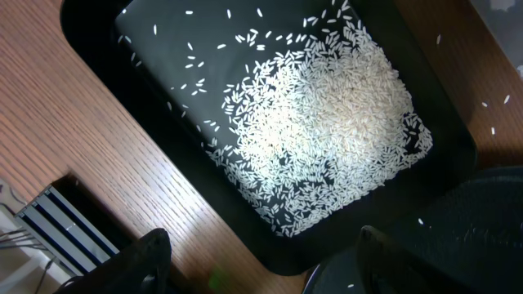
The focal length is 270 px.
| the shallow black tray at x=288, y=256 left-right offset | Right by 0.024 m |
| tool tip to the shallow black tray at x=288, y=256 along axis | 0.105 m |
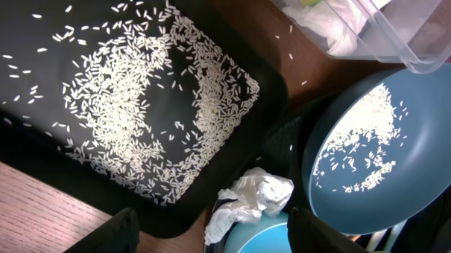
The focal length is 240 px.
| the shallow black tray at x=19, y=145 left-right offset | Left by 0.161 m |
| tool tip to the shallow black tray at x=19, y=145 along axis | 0.104 m |
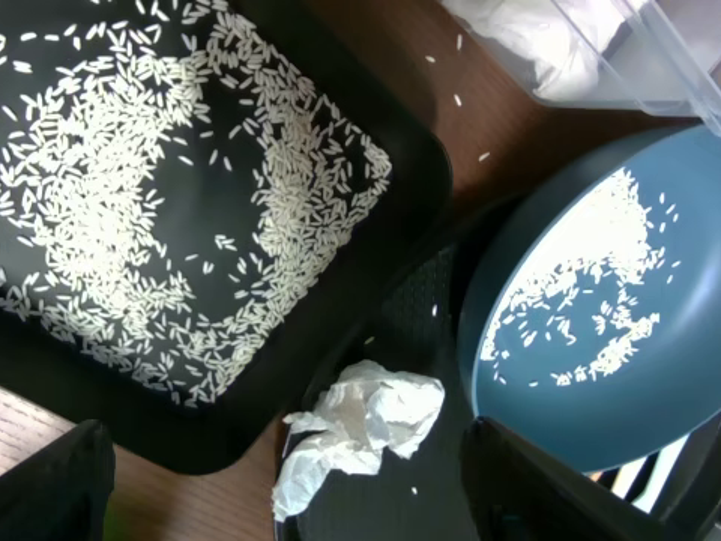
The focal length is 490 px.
| the white tissue at x=377, y=411 left-right offset | Right by 0.044 m |
| tool tip to the white tissue at x=377, y=411 along axis | 0.115 m |
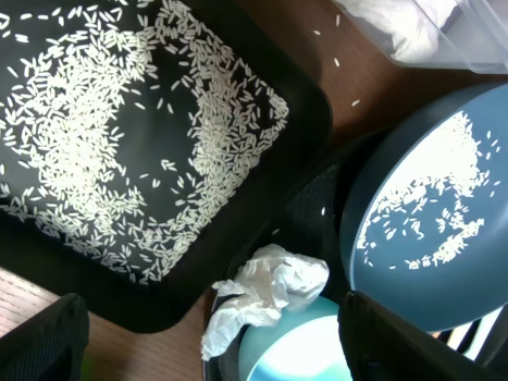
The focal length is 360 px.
| the large blue dish at x=441, y=297 left-right offset | Right by 0.194 m |
| tool tip to the large blue dish at x=441, y=297 along axis | 0.157 m |
